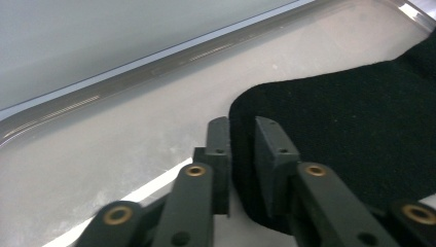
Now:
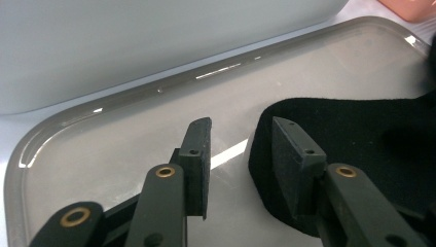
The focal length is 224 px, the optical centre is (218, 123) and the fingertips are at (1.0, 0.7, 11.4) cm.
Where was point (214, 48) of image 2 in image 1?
[208, 26]
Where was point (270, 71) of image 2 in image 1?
[262, 50]
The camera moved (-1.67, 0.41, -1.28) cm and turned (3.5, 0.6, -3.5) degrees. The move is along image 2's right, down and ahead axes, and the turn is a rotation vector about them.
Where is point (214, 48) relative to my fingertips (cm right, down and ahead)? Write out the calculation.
In image 1: (208, 26)
Lens distortion: small
With the camera's turn undone = (208, 26) rotated by (-3.5, -0.6, 3.5) degrees = (211, 41)
Disparity in y = 41 - 48 = -7 px, too small to triangulate
Estimated depth: about 15.8 cm
Right of the camera = (x - centre x) * depth / focal length = (214 - 218) * 15.8 / 224 = -0.3 cm
Down from the camera = (y - centre y) * depth / focal length = (48 - 123) * 15.8 / 224 = -5.3 cm
From the fingertips = (right, down, depth) - fingertips = (-0.3, -5.3, 15.8) - (1.0, 0.7, 11.4) = (-1.3, -6.0, 4.4) cm
Would the fingertips close on that exact spot? no
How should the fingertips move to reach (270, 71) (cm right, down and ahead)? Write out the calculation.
In image 1: (262, 50)
Lens distortion: small
With the camera's turn undone = (262, 50) rotated by (-3.5, -0.6, 3.5) degrees = (263, 68)
Disparity in x = 263 - 270 = -7 px, too small to triangulate
Estimated depth: about 16.6 cm
Right of the camera = (x - centre x) * depth / focal length = (270 - 218) * 16.6 / 224 = 3.9 cm
Down from the camera = (y - centre y) * depth / focal length = (71 - 123) * 16.6 / 224 = -3.9 cm
From the fingertips = (right, down, depth) - fingertips = (3.9, -3.9, 16.6) - (1.0, 0.7, 11.4) = (2.9, -4.6, 5.2) cm
Would the fingertips close on that exact spot? no
